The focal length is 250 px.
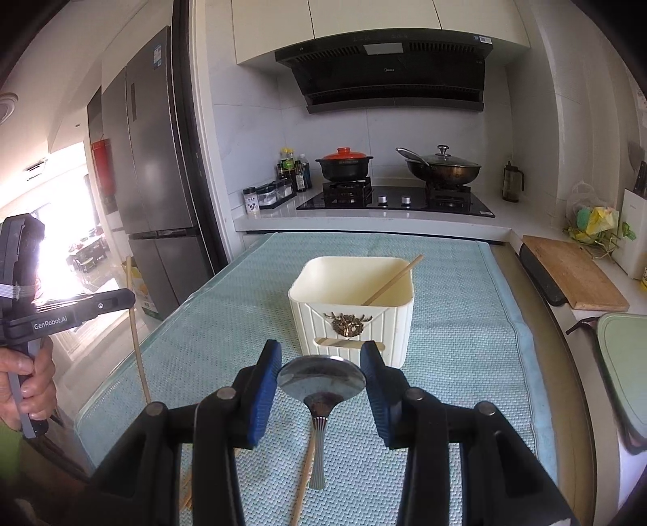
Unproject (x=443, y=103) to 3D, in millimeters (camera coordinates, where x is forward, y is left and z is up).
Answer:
(832, -573, 817)

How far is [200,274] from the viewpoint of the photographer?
112.8 cm

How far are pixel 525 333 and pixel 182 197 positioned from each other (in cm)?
123.0

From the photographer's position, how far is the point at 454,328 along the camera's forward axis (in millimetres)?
382

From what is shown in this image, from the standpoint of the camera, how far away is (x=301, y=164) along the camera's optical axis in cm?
123.1

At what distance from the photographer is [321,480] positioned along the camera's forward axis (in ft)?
0.31

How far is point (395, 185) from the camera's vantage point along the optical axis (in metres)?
1.18

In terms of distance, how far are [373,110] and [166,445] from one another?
138.0cm

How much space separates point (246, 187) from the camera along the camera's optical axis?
1.02 meters

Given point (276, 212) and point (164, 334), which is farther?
point (276, 212)

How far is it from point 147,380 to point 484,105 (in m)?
1.61

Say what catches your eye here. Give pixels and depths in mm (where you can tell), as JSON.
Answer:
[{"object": "holder", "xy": [352, 320], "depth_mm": 297}, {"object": "loose chopstick", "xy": [303, 478], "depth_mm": 216}, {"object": "metal spoon", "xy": [322, 380], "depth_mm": 100}, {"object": "cutting board", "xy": [574, 271]}, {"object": "fridge", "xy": [154, 162], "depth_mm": 886}]

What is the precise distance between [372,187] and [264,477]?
1239 millimetres

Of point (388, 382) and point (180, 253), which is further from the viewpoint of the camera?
point (180, 253)

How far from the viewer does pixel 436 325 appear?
403 mm

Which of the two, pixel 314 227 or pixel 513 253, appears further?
pixel 314 227

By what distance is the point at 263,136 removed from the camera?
42.11 inches

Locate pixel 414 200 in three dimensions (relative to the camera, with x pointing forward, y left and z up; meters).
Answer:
(0.895, -0.373, 0.311)
